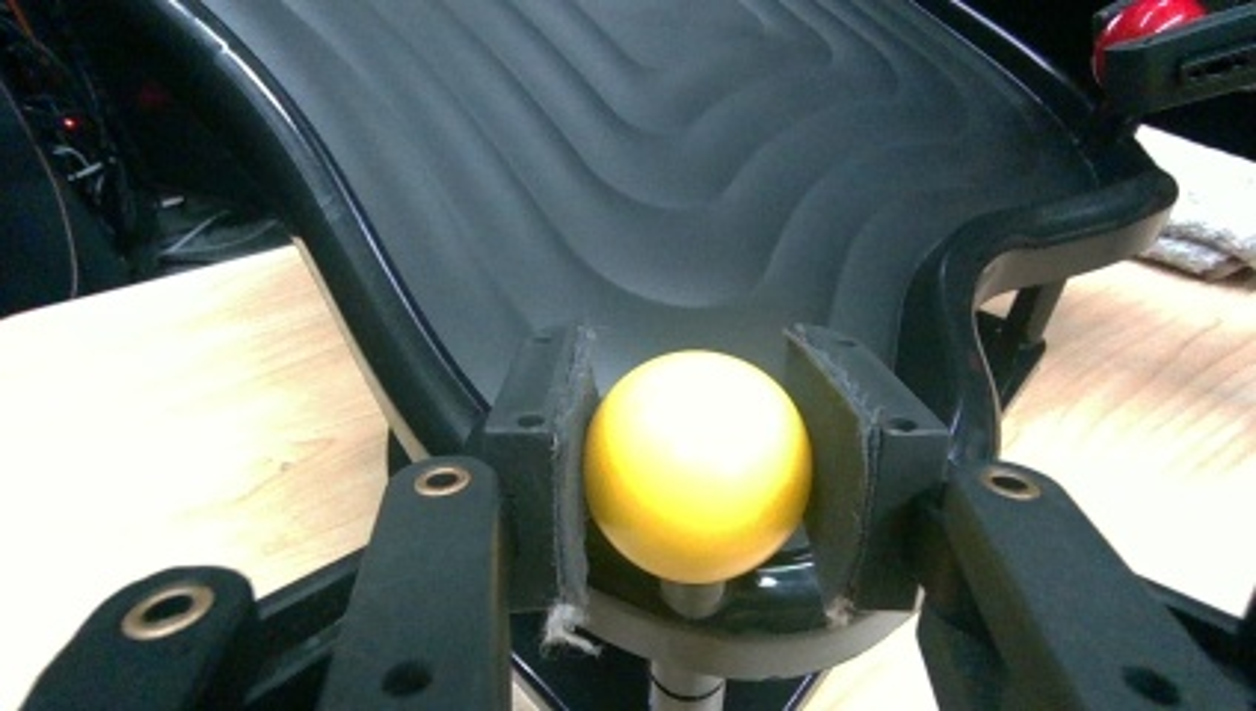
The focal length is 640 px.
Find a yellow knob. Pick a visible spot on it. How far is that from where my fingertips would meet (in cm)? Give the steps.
Where the fingertips would meet: at (686, 393), depth ≈ 11.2 cm
Yellow knob: at (697, 460), depth ≈ 7.8 cm
Ahead = object depth - fingertip depth = 7.8 - 11.2 = -3.4 cm
Right of the fingertips ≈ -0.2 cm
Down from the fingertips ≈ 0.6 cm
Total distance = √(ahead² + right² + down²) = √((-3.4)² + (-0.2)² + 0.6²) = 3.5 cm
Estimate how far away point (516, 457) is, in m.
0.074
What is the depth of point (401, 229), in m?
0.140
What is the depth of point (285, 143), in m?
0.136
